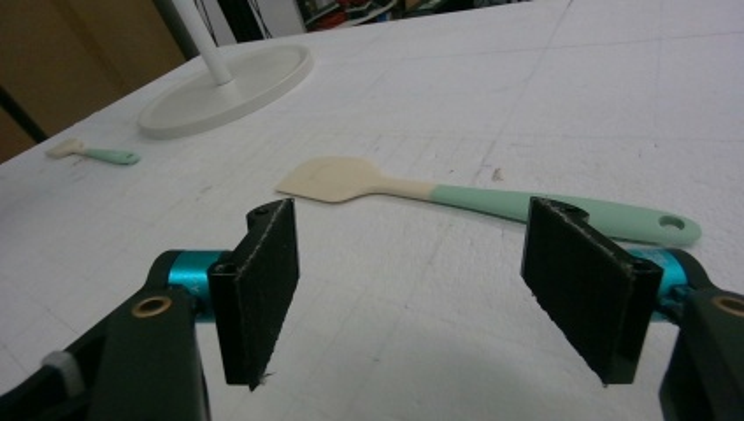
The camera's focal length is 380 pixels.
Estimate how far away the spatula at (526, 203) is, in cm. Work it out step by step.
True span ≈ 21.1 cm
Edges: (288, 173), (699, 226)
Span in pixels = √((699 - 288)² + (226 - 173)²) = 414 px
Depth = focal length · true span / span in pixels = 380 · 21.1 / 414 = 19.4 cm
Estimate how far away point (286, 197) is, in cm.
23.7
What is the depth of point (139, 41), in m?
1.817
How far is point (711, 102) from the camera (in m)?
0.193
